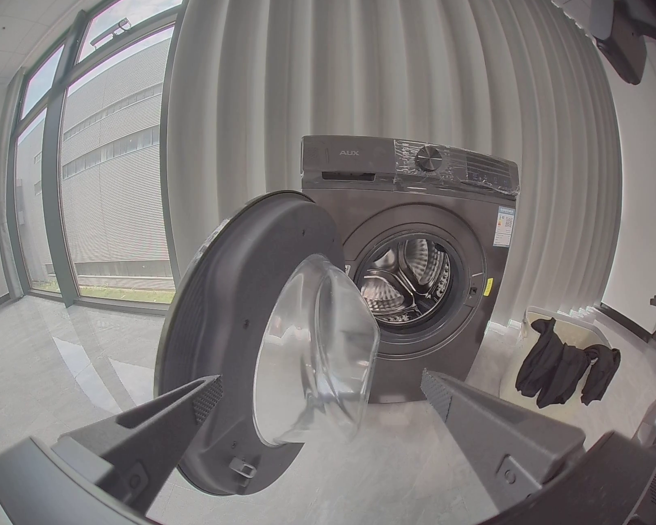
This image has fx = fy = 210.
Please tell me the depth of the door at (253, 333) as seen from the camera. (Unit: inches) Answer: 7 in.
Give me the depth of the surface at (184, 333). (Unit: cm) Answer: 12 cm.
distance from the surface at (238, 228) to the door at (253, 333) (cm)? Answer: 9 cm.
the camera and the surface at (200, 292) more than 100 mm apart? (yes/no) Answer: Yes.
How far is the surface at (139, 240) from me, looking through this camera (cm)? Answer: 113 cm.
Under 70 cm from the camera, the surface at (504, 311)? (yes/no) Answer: No.
